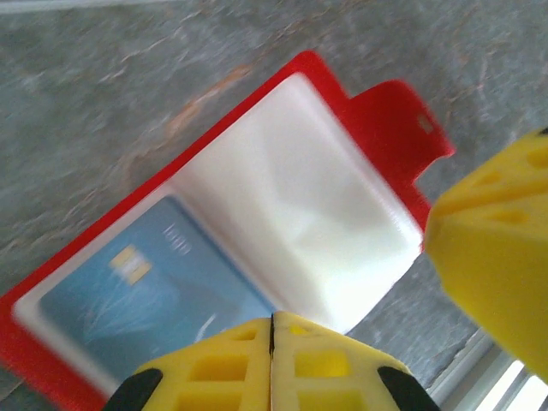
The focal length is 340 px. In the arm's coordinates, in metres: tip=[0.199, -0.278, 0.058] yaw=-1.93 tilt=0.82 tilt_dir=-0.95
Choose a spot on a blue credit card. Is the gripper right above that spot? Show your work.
Blue credit card: pixel (160, 288)
Spot straight below the gripper: (225, 317)
Error right in the image ≈ -0.024 m
Error up in the image ≈ 0.011 m
Image right, in the arm's axes = (cos(yaw), sin(yaw)) = (cos(-1.93), sin(-1.93)) = (-0.352, -0.936)
Image up, in the arm's axes = (-sin(yaw), cos(yaw)) = (0.936, -0.352)
Move = error right · image right + error up · image up = -0.024 · (-0.352, -0.936) + 0.011 · (0.936, -0.352) = (0.019, 0.019) m
Target = tip + move = (0.199, -0.278) + (0.019, 0.019) = (0.218, -0.259) m
Length of the move = √(0.019² + 0.019²) = 0.027 m
Lined up (within 0.02 m)? 0.027 ≥ 0.02, so no
